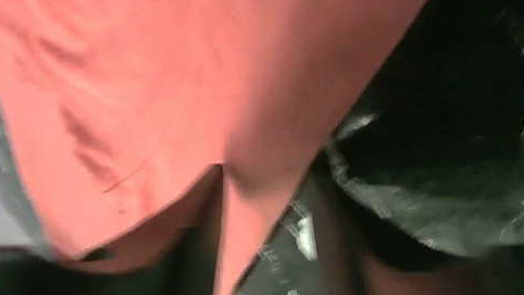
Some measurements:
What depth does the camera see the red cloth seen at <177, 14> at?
Its depth is about 14.1 cm.
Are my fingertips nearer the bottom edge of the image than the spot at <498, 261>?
No.
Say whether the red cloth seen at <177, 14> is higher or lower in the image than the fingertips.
In the image, the red cloth seen at <177, 14> appears higher than the fingertips.
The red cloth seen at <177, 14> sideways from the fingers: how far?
My estimate is 2.9 cm to the left.
